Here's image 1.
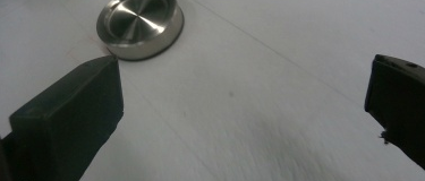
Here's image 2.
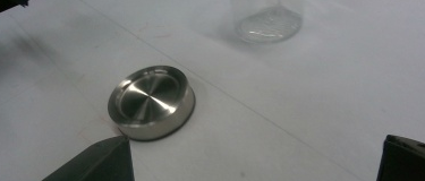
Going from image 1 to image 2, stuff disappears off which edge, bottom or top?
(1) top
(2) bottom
2
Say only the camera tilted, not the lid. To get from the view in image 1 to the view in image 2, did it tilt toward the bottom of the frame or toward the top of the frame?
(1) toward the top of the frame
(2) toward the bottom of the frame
1
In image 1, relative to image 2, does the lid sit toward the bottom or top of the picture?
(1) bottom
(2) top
2
